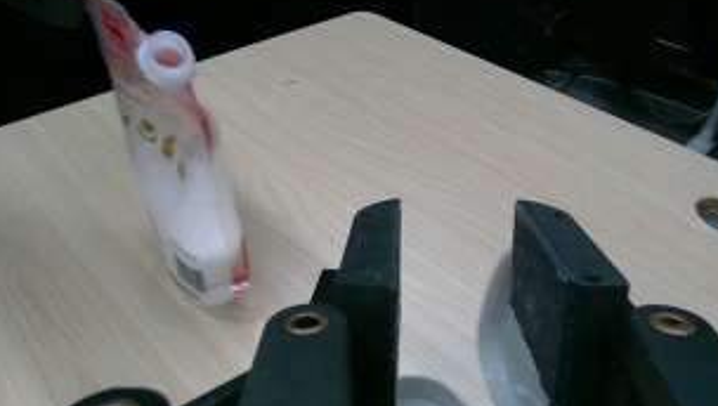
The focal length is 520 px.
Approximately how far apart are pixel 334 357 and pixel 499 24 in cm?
168.0

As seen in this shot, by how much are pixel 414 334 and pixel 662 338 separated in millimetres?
283

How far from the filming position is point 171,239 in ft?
1.023

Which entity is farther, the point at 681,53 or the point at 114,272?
the point at 681,53

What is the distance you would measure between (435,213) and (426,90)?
20.4 centimetres

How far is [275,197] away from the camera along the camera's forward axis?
1.445 feet

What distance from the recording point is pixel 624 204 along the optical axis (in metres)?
0.430

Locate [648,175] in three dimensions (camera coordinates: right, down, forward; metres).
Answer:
(0.274, -0.026, 0.460)

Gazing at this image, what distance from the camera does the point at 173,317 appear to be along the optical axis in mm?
351

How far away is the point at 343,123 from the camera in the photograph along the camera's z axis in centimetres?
52.5

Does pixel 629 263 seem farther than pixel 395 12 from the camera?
No

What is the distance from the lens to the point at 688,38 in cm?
171.1

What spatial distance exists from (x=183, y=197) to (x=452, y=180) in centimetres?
24.8

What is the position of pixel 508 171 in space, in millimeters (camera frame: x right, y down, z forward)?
(140, -30, 467)

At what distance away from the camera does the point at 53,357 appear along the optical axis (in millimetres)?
331

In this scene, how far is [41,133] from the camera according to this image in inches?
20.20

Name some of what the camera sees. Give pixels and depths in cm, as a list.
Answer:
- pouch (178, 161): 27.5 cm

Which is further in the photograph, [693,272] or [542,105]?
[542,105]
